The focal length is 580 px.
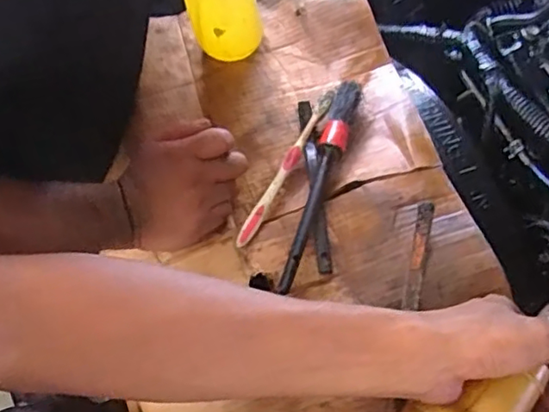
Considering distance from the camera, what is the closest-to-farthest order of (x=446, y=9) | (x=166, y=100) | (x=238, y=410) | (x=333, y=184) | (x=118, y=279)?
(x=118, y=279) < (x=238, y=410) < (x=333, y=184) < (x=166, y=100) < (x=446, y=9)

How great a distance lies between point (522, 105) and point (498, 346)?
0.971 ft

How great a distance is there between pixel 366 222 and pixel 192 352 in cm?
21.7

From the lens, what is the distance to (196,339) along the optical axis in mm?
341

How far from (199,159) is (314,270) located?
0.138 m

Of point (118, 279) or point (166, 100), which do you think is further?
point (166, 100)

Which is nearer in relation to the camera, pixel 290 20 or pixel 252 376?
pixel 252 376

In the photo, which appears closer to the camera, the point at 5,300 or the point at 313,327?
the point at 5,300

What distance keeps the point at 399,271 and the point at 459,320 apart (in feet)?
0.338

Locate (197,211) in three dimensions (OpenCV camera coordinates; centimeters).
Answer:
(-6.8, 0.5, 51.8)

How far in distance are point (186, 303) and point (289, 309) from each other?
0.211 feet

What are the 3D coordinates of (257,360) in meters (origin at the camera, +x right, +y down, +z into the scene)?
(-0.010, 0.093, 0.351)

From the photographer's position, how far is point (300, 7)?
631mm

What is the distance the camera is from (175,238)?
20.36 inches

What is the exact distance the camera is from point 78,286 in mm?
325

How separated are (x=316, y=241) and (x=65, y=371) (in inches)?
9.60

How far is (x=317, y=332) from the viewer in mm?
356

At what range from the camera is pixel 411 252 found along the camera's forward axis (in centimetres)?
48.1

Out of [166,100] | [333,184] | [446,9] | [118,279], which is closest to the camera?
[118,279]

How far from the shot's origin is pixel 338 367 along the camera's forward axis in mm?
355

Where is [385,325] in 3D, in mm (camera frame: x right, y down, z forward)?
(69, 74, 366)

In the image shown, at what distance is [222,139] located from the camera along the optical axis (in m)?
0.503

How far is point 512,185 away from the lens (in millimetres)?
628
